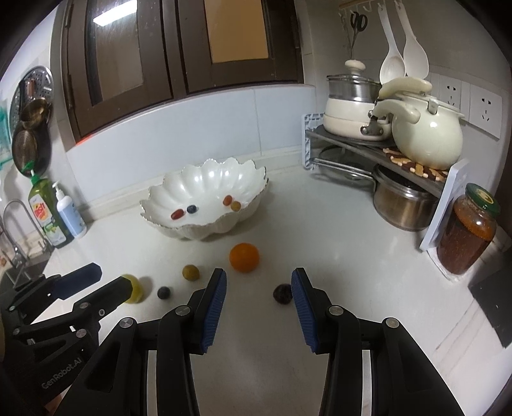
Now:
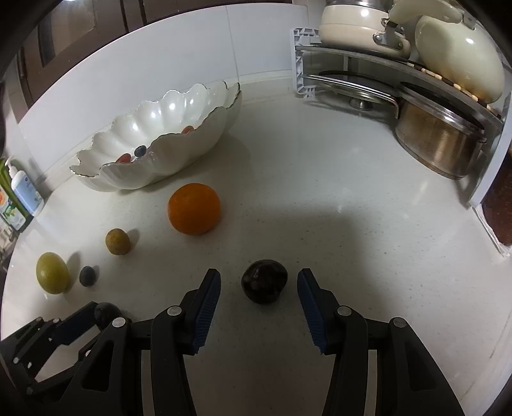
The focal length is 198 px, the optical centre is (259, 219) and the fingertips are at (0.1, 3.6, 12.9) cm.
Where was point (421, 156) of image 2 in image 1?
[389, 218]
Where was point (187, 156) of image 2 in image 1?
[236, 222]
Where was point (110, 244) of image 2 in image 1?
[188, 274]
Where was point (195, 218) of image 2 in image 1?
[247, 263]
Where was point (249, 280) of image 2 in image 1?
[272, 299]
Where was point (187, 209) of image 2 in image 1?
[242, 258]
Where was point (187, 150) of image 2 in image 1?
[237, 218]
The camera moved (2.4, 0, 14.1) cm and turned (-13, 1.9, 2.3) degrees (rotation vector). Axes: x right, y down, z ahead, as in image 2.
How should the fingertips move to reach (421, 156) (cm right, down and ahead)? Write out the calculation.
Same point in image 1: (389, 218)
Lens distortion: too large to triangulate
Depth by eye ≈ 19.4 cm
Right of the camera ≈ 22.7 cm
Down from the camera ≈ -8.9 cm
From the fingertips = (right, down, depth) − fingertips = (22.7, -8.9, 19.4) − (0.1, 3.6, 12.9) = (22.6, -12.5, 6.5) cm
Between the fingers? no
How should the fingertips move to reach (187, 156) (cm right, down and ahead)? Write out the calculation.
Same point in image 1: (236, 222)
Lens distortion: too large to triangulate
Depth by eye ≈ 19.2 cm
Right of the camera ≈ -7.6 cm
Down from the camera ≈ -6.8 cm
From the fingertips = (right, down, depth) − fingertips = (-7.6, -6.8, 19.2) − (0.1, 3.6, 12.9) = (-7.7, -10.4, 6.3) cm
Between the fingers? no
